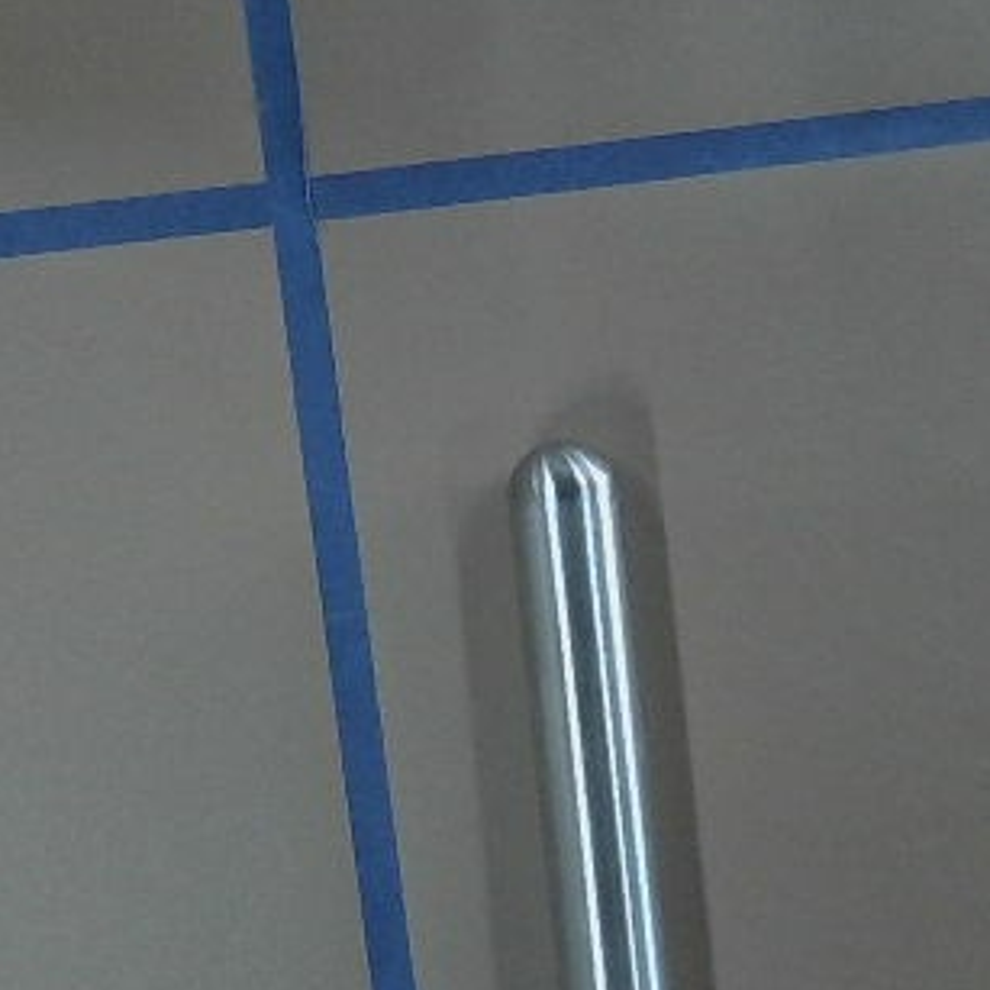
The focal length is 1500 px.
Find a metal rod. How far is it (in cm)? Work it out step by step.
Position in the image: (569, 527)
Endpoints: (552, 843), (648, 833)
Apparent size = sqrt((648 - 552)^2 + (843 - 833)^2) = 97 px
True size ≈ 2.2 cm
Distance = focal length * true size / apparent size = 1500 * 2.2 / 97 = 34.0 cm
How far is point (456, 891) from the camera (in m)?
0.34
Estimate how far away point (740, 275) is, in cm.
33.6
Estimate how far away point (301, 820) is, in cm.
33.9
